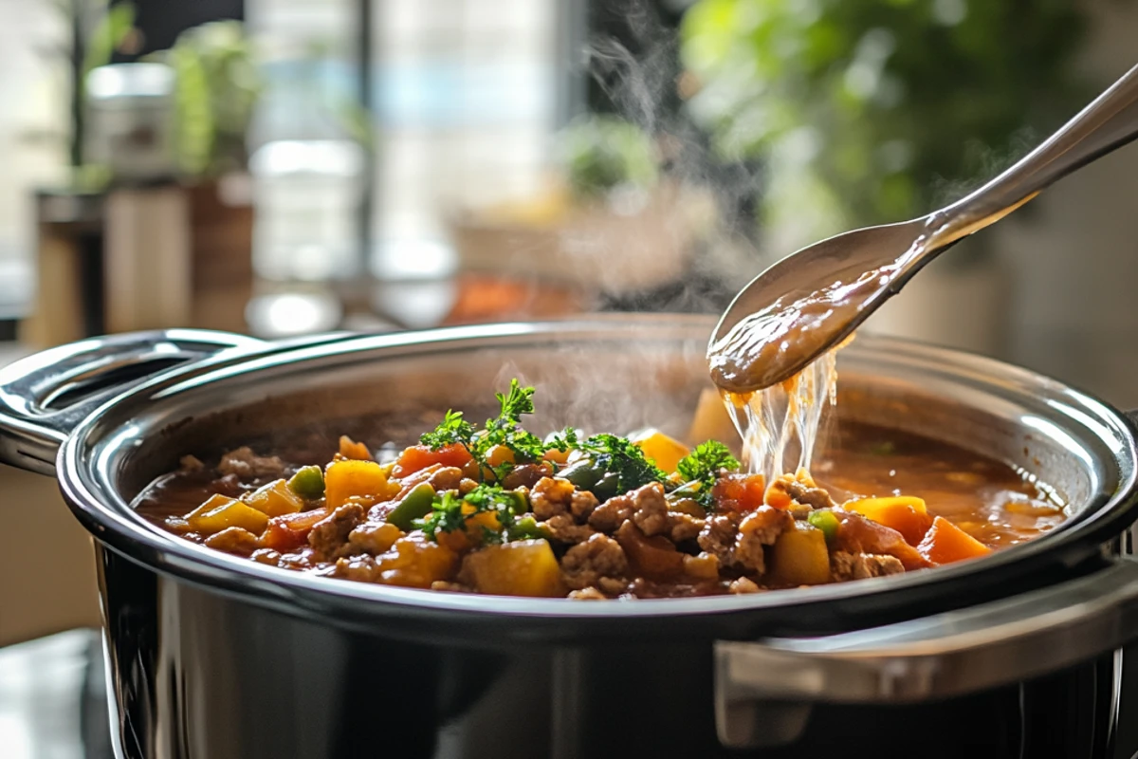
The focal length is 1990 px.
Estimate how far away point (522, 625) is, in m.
0.43
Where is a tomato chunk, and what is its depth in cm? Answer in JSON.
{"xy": [429, 458], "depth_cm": 58.3}
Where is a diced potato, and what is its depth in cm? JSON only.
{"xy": [514, 569], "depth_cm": 50.6}
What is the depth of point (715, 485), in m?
0.57
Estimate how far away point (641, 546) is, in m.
0.53
